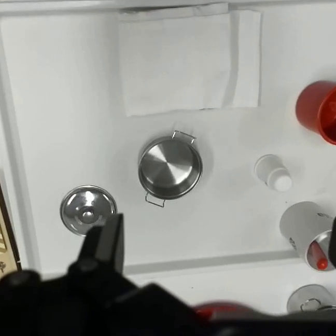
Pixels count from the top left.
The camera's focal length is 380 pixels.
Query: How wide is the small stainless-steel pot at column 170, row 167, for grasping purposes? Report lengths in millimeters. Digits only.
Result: 103
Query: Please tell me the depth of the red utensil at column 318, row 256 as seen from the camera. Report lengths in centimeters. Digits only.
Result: 55.9
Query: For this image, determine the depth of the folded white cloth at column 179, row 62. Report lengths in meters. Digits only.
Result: 0.554
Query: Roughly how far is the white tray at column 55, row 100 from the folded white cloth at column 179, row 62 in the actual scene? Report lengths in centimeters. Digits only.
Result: 19.3
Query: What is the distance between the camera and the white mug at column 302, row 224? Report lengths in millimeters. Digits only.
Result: 604
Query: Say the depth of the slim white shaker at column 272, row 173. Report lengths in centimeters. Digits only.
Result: 57.9
